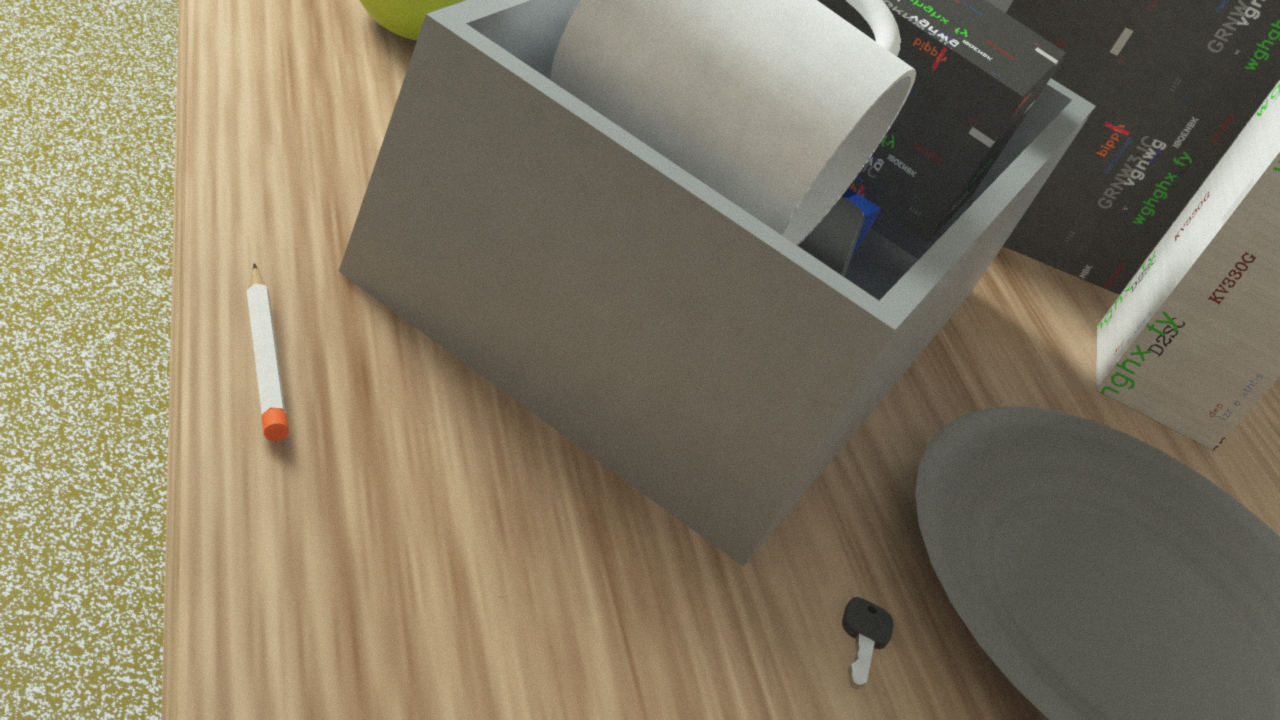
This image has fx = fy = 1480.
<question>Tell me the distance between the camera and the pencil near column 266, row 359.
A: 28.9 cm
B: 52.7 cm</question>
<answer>B</answer>
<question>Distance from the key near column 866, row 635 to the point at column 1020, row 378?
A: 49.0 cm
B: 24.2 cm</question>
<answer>B</answer>
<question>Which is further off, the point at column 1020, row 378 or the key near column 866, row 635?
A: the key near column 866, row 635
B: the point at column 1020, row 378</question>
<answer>B</answer>
